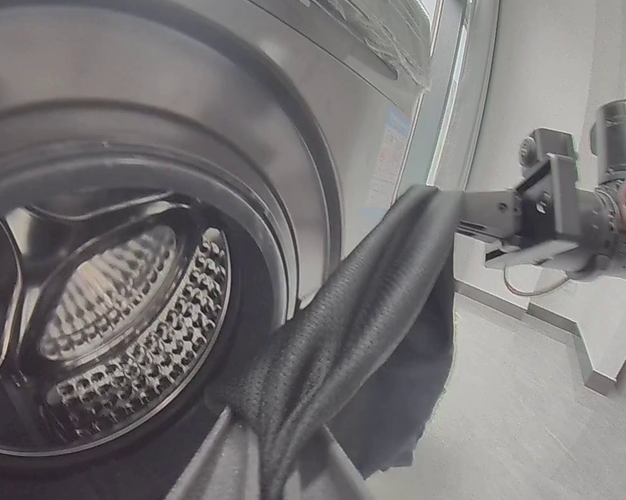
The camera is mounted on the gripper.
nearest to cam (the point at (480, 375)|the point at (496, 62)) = the point at (480, 375)
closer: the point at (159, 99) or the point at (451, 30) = the point at (159, 99)
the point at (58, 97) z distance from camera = 0.108 metres
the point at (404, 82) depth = 0.311 metres
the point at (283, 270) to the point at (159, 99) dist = 0.174 metres
